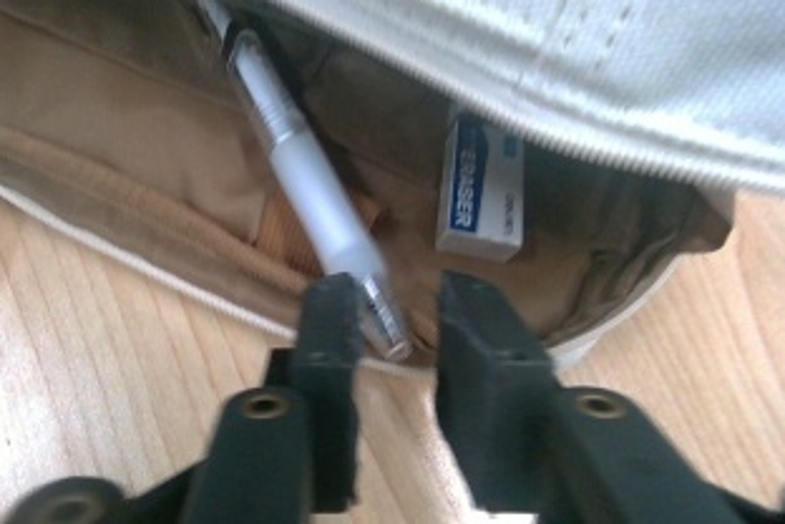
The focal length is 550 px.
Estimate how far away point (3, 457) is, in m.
0.12
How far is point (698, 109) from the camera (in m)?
0.07
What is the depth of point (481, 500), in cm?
7.8
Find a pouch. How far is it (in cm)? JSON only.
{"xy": [51, 79], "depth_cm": 15.0}
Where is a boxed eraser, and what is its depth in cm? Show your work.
Position in the image: (481, 200)
Edge pixels: (441, 184), (521, 193)
Size in the image = sqrt((521 - 441)**2 + (193 - 184)**2) = 81 px
True size ~ 1.8 cm
Distance from the camera = focal length * true size / size in the image = 550 * 1.8 / 81 = 12.2 cm
